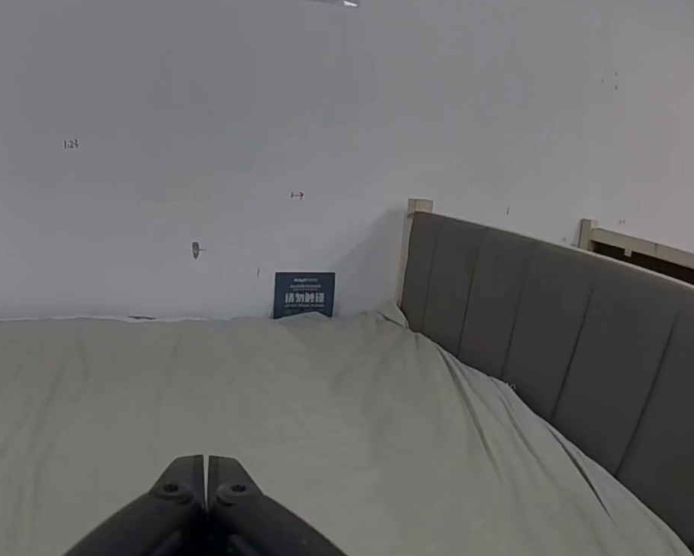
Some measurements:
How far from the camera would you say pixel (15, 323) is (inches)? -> 33.2 in
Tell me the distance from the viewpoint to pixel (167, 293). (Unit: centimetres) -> 109.6 cm
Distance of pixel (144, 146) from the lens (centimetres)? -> 98.6 cm
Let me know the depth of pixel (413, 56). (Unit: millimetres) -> 1201 mm
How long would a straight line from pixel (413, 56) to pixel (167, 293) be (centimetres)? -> 101.0 cm
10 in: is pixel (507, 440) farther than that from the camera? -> Yes
